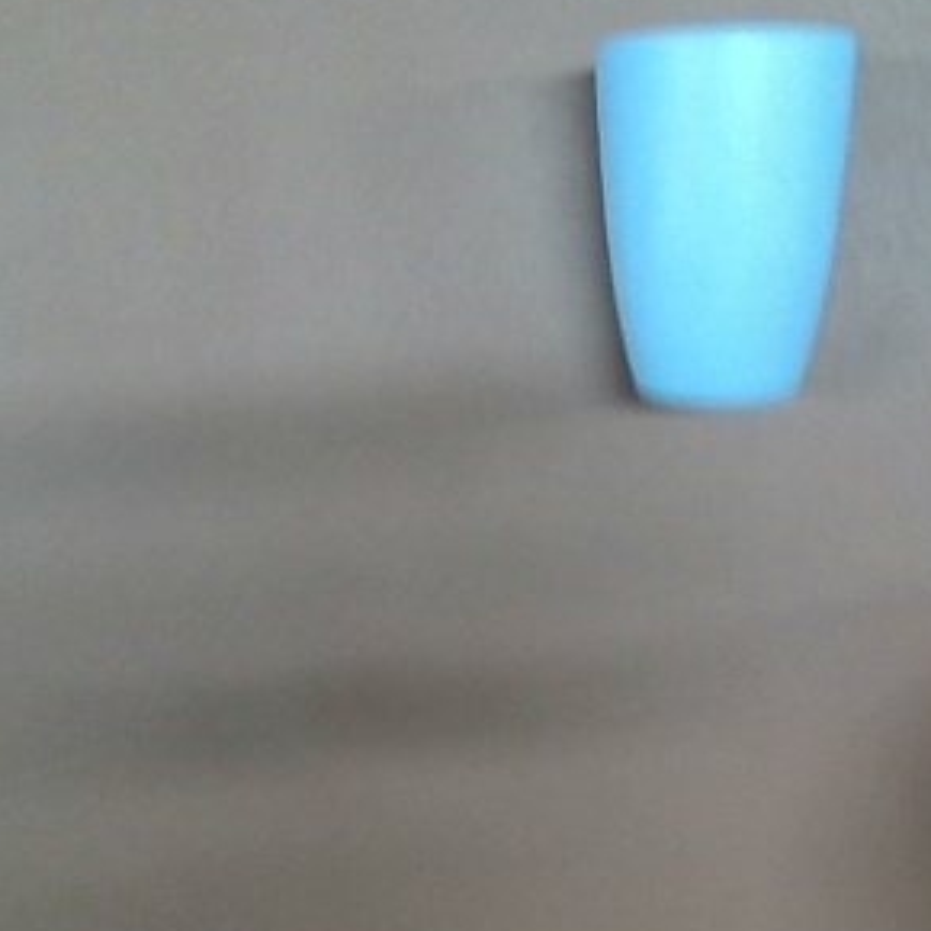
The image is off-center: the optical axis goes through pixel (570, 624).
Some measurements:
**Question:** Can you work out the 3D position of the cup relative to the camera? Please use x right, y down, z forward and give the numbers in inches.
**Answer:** (1.8, -4.7, 14.1)

